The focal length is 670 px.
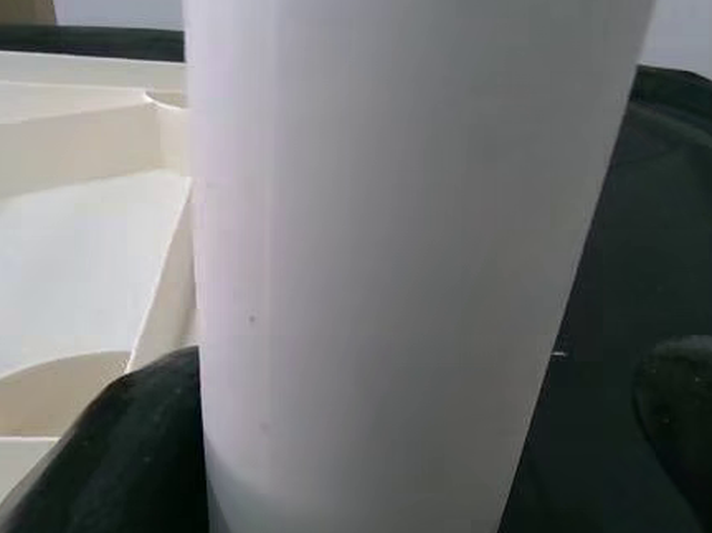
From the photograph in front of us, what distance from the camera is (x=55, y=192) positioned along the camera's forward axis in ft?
0.964

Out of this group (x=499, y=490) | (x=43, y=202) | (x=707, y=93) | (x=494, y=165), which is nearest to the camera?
(x=494, y=165)

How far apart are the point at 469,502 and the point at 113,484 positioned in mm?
36

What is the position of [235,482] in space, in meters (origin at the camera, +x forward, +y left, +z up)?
(0.070, 0.013, -0.023)

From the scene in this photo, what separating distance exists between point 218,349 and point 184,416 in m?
0.012

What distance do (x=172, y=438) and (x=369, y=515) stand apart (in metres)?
0.022

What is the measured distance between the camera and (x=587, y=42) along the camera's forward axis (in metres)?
0.052

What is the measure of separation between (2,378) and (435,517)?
138 mm

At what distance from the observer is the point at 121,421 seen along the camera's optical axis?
70 mm

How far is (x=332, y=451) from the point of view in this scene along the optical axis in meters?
0.062

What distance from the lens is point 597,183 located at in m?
0.061

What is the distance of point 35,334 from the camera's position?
0.206 metres

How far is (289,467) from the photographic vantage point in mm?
65

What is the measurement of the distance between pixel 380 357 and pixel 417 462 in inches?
0.50

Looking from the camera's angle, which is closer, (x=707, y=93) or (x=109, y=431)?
(x=109, y=431)

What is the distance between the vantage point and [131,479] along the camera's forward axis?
0.210 ft

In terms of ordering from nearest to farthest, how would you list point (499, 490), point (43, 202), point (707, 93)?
point (499, 490)
point (43, 202)
point (707, 93)

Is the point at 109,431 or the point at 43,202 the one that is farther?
the point at 43,202

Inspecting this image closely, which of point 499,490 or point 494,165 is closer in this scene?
point 494,165

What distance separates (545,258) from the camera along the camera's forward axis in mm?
59

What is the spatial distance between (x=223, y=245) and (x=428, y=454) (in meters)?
0.028

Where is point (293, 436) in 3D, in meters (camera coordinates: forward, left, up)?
(0.063, 0.006, -0.016)

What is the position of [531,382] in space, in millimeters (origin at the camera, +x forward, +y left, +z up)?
(68, -18, -12)
